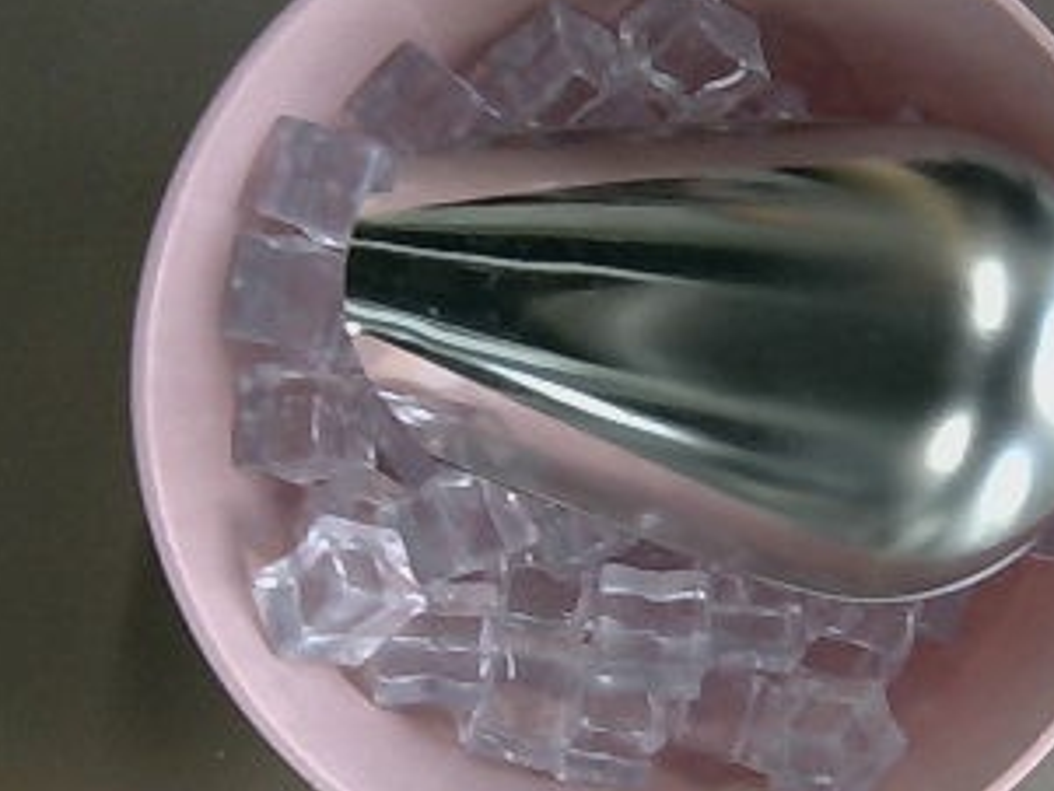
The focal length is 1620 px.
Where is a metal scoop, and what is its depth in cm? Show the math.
Location: (831, 358)
Edge pixels: (989, 145), (989, 568)
Span in the image = 568 − 145 = 423 px
True span ≈ 8.0 cm
Depth = focal length × true span ÷ span in the image = 1620 × 8.0 ÷ 423 = 30.6 cm
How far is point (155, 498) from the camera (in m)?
0.282
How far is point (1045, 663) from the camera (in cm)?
33.6
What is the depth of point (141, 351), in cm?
28.1
